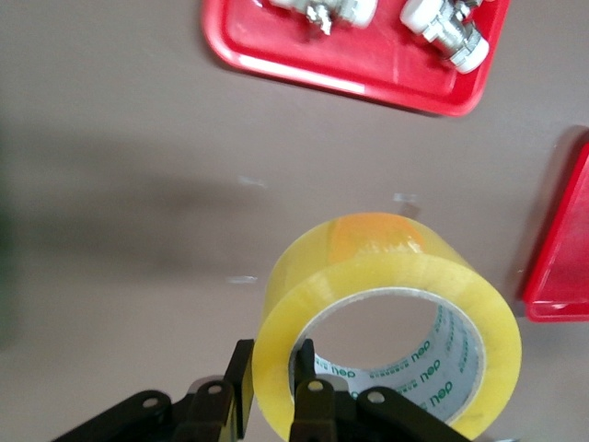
further back: pixel x=525, y=345 or the roll at pixel x=386, y=322:
Pixel x=525, y=345.
pixel x=225, y=389 distance from lens:
12 cm.
range to pixel x=386, y=93:
41 cm.
pixel x=282, y=162 z-depth:
42 cm.
distance from camera to pixel x=525, y=357:
69 cm.
